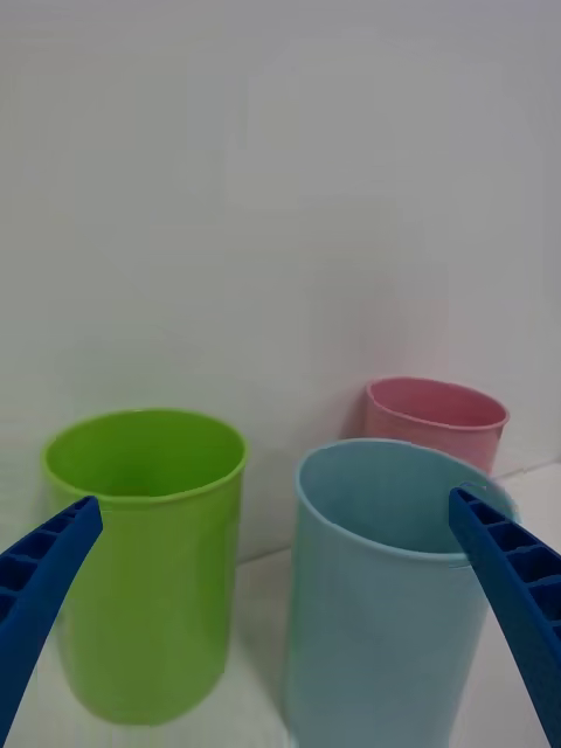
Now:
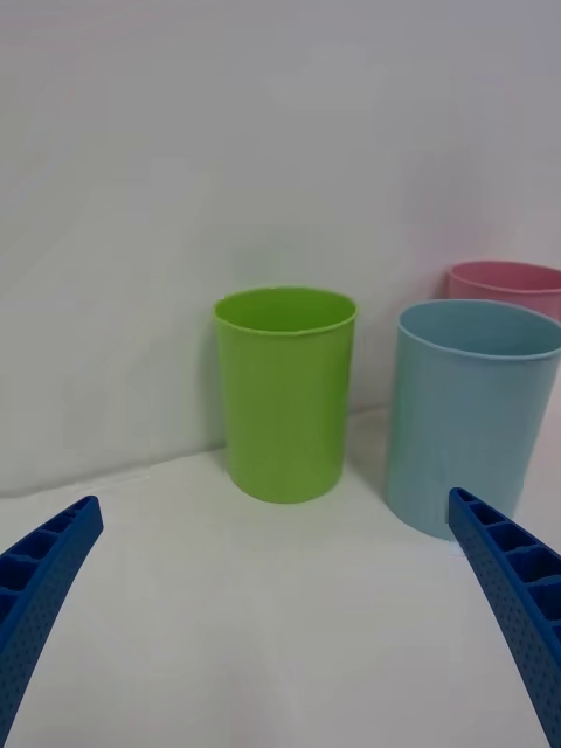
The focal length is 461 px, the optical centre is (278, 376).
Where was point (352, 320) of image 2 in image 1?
[239, 472]
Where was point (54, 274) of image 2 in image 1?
out of view
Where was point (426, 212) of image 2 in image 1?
[338, 322]
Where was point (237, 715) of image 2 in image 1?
out of view
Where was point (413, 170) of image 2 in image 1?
[323, 275]
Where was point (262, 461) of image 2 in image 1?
[105, 666]
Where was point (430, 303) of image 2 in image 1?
[340, 445]
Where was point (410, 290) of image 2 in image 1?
[321, 409]
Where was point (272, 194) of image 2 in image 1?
[145, 295]
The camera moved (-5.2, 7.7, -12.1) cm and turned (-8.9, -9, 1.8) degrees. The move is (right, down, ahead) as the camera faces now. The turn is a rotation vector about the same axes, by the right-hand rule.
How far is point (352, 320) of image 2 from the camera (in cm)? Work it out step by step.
In image 1: (239, 472)
Lens distortion: small
Without the rotation = (239, 472) rotated by (8.9, 9, -1.8) degrees = (314, 399)
Disparity in y = 399 − 320 = 79 px
Pixels from centre = 399 − 376 = 23 px
Depth = (focal length × move down − pixels from centre × move ahead) ÷ disparity = (461 × 7.7 − 23 × (-12.1)) ÷ 79 = (3549.7 − (-278.3)) ÷ 79 = 3828 ÷ 79 = 48.5 cm
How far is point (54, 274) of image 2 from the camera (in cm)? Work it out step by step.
In image 1: out of view, so can't triangulate
Depth ≈ 48.9 cm
